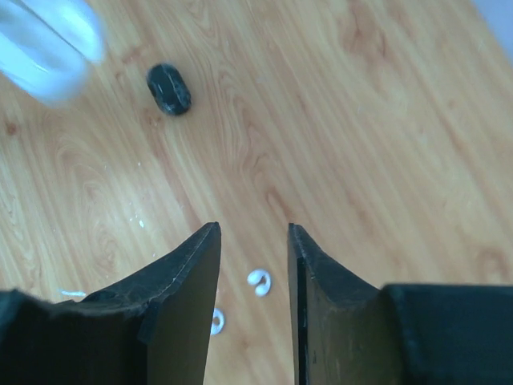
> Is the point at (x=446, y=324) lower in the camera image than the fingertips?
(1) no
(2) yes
(2)
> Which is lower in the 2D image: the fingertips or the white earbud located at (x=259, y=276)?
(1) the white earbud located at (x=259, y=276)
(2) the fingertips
(1)
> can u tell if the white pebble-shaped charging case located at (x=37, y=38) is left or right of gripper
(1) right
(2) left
(2)
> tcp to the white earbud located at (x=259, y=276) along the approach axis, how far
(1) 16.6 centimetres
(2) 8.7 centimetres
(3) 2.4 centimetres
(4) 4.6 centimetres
(2)
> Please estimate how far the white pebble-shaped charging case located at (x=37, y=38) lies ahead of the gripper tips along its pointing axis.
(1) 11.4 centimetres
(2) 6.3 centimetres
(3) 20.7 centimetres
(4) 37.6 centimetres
(2)
